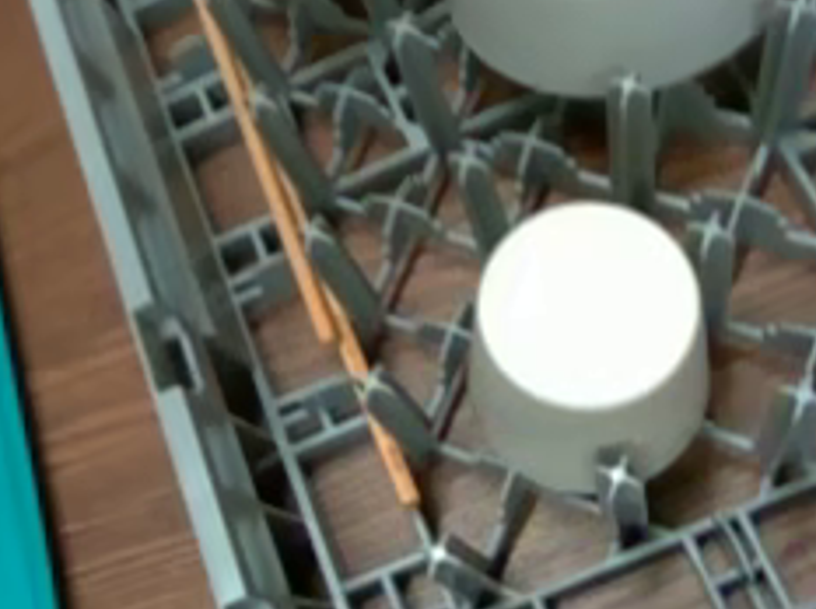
<question>Would the white cup at pixel (x=586, y=362) go between two walls 10 centimeters apart? Reply YES or NO.</question>
<answer>YES</answer>
